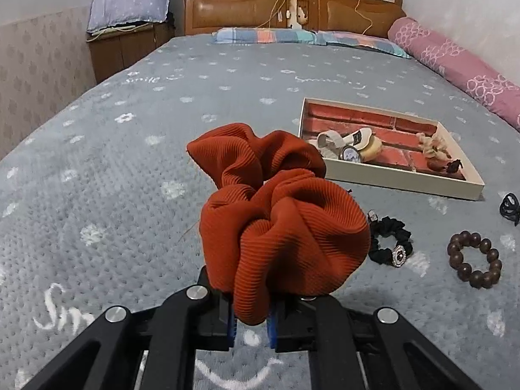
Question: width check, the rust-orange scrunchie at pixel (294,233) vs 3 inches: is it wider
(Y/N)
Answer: N.

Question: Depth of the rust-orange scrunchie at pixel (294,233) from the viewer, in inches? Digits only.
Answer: 3.0

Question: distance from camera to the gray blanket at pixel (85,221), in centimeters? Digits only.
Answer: 28.3

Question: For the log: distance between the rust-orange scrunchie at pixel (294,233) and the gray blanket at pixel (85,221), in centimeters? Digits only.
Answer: 30.7

